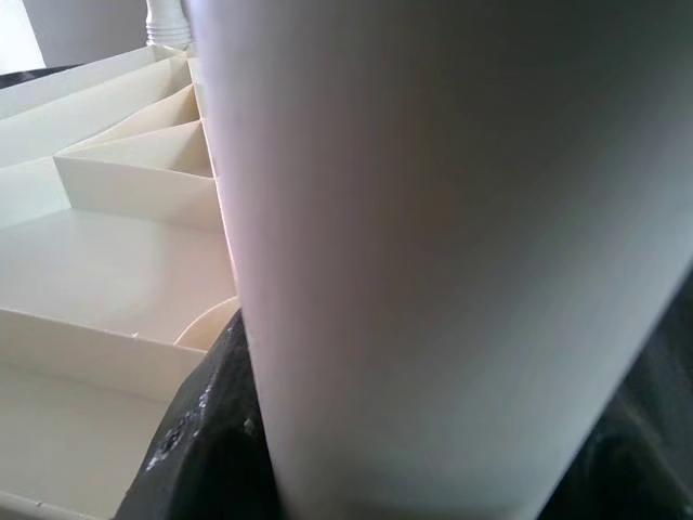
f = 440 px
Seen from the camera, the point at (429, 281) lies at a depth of 5.3 centimetres.
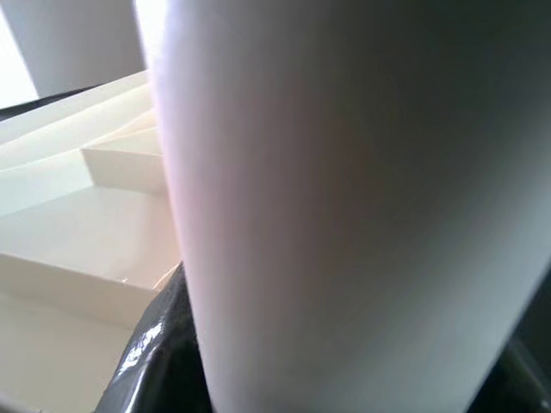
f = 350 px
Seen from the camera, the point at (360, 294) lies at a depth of 5.4 centimetres.
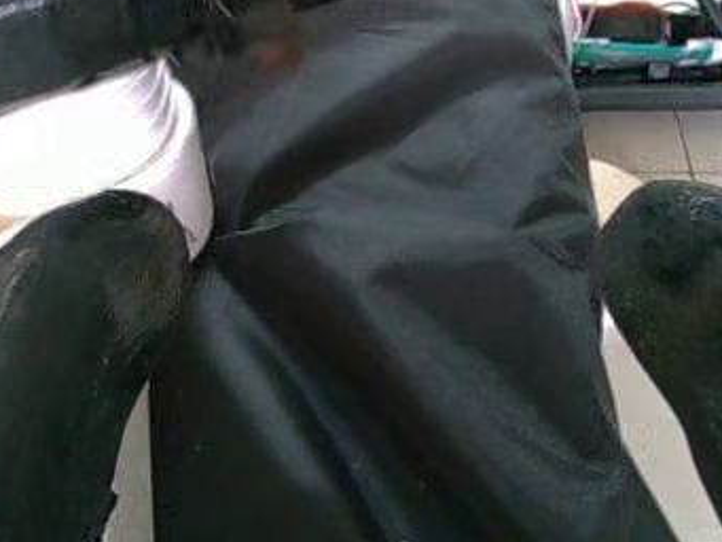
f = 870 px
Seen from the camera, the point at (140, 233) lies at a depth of 8.8 centimetres.
